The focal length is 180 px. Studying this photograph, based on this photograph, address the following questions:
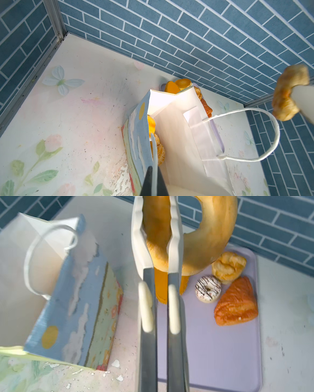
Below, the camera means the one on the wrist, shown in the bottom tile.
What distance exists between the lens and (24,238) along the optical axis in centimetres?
32.4

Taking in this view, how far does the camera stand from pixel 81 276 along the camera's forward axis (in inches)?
11.98

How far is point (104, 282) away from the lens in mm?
392

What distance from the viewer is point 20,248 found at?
0.322 metres

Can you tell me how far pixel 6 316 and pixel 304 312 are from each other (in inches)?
25.90

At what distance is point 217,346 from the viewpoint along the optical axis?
450 mm

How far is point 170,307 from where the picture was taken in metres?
0.080

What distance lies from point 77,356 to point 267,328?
1.467 ft

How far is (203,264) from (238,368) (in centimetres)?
36.5

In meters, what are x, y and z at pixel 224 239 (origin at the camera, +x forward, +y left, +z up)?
(0.156, -0.057, 0.043)

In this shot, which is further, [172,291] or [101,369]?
[101,369]

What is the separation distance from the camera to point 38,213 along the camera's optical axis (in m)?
0.692

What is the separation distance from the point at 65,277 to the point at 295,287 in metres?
0.564

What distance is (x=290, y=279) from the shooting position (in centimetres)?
50.9

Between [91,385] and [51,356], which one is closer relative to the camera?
[51,356]

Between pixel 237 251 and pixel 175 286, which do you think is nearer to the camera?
pixel 175 286

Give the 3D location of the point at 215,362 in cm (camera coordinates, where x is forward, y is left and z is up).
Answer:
(43.5, -14.3, -15.8)

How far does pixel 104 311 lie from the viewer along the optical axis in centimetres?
40.2

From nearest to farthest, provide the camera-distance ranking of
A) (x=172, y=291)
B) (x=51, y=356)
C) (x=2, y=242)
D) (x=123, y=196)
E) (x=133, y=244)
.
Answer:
(x=172, y=291) → (x=133, y=244) → (x=51, y=356) → (x=2, y=242) → (x=123, y=196)

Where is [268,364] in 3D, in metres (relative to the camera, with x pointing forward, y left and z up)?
(0.427, -0.267, -0.159)

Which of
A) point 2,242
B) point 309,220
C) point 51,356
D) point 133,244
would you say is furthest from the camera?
point 309,220

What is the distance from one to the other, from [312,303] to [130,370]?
1.650ft

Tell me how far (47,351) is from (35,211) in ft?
2.074
